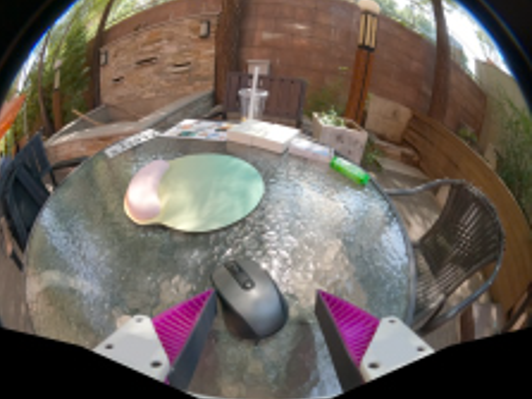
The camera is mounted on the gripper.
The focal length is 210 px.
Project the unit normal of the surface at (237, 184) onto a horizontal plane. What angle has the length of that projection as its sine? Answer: 2°
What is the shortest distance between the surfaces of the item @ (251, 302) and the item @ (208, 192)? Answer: 3.0 in
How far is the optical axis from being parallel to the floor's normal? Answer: 52°
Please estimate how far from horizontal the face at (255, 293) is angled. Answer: 6°
